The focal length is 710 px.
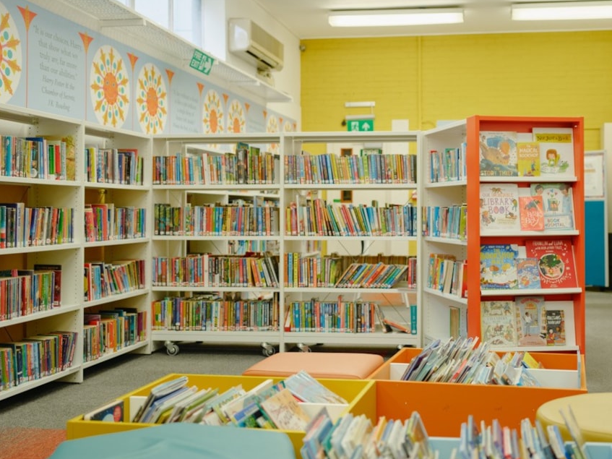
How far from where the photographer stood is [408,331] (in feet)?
18.5

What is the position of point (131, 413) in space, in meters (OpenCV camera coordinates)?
(-0.64, 0.68, 2.70)

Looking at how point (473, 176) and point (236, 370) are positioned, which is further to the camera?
point (236, 370)

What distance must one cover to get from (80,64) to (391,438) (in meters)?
4.76

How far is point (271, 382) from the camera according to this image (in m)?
2.78

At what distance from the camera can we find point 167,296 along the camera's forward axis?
21.1 ft

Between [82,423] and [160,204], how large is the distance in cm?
384

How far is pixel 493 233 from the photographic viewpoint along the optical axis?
175 inches

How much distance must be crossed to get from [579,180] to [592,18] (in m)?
5.94

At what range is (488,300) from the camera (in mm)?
4547

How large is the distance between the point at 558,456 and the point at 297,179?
4374mm

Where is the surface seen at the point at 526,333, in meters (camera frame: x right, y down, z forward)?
(1.43, 0.68, 4.57)

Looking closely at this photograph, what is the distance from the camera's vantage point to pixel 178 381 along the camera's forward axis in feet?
8.92

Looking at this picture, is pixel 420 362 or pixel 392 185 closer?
pixel 420 362

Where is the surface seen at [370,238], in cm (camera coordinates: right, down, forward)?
(52, 7, 574)

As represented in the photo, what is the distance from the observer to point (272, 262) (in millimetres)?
5960

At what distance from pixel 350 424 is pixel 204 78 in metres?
6.78

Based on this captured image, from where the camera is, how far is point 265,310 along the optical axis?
19.4 feet

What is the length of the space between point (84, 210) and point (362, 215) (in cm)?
212

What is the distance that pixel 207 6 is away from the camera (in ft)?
27.8

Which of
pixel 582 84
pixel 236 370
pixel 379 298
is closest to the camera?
pixel 236 370

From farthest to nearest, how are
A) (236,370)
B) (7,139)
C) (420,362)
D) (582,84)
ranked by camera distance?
(582,84) > (236,370) > (7,139) > (420,362)
